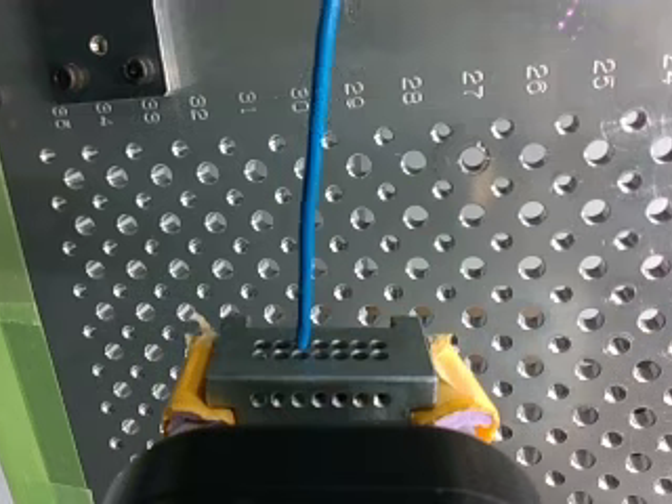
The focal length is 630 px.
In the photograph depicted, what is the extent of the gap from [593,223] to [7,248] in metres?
0.242

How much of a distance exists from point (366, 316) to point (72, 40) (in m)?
0.153

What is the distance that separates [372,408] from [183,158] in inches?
6.54

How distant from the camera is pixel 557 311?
0.234 meters

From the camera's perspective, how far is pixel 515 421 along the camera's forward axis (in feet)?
0.826

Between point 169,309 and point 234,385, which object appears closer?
point 234,385

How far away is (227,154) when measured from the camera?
0.241m

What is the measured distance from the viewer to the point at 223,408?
107mm

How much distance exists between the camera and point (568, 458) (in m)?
0.253

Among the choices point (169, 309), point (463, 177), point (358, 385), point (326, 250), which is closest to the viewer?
point (358, 385)

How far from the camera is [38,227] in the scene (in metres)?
0.271

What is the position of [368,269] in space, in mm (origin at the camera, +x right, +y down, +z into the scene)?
(13, 7, 247)

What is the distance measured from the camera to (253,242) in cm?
25.1

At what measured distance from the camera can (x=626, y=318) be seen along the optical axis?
22.9 cm

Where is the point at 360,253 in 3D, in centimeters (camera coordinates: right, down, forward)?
(0.9, 0.0, 24.3)

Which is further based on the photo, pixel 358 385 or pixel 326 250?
pixel 326 250

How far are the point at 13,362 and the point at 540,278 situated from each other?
24.4cm
